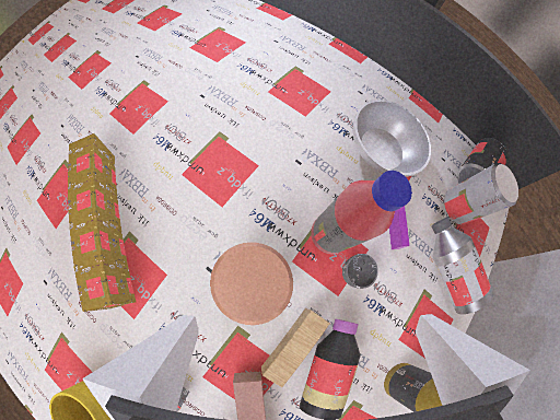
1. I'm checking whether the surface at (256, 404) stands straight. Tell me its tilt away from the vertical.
Approx. 90°
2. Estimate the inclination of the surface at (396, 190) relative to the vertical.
Approx. 90°
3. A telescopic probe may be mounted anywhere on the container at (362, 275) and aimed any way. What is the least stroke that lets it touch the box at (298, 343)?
Approx. 2 inches
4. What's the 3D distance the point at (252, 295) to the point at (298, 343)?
Approx. 4 inches
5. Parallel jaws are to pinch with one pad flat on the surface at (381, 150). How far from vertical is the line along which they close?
Approx. 0°
